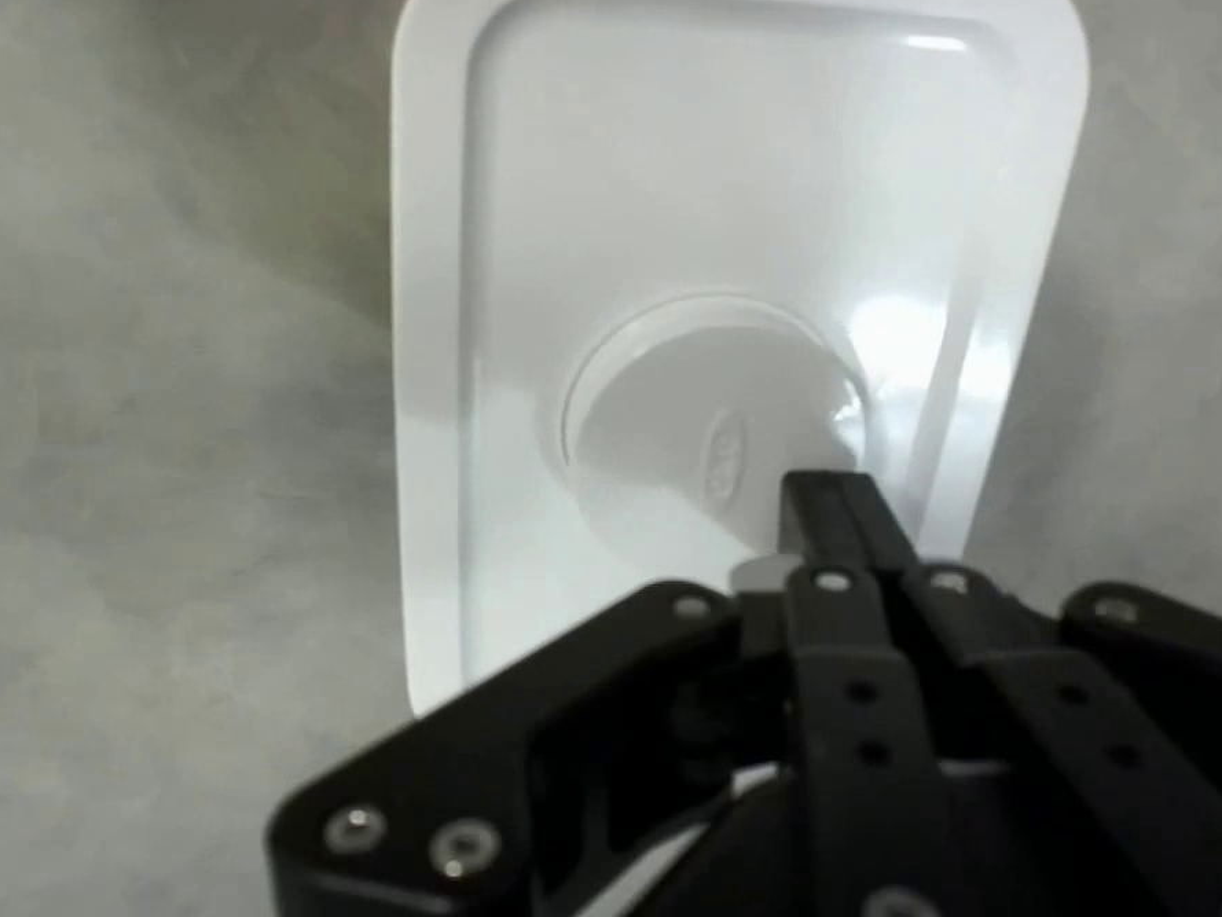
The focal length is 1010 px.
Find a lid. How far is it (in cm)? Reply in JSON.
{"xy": [738, 121], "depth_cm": 16.4}
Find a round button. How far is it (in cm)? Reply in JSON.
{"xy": [714, 403], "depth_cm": 17.9}
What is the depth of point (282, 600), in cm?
37.7
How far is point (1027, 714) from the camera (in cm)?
9.4
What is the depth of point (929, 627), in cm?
11.8
